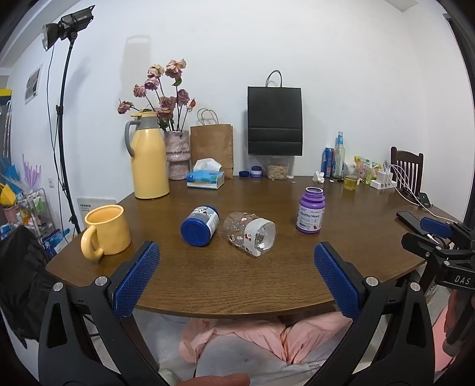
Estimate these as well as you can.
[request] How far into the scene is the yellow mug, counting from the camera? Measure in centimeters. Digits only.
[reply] 27.8
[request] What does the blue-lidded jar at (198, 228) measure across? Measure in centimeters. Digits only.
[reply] 5.9
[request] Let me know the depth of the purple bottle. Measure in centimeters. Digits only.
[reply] 37.5
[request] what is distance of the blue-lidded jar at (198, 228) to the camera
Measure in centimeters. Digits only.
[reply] 33.3
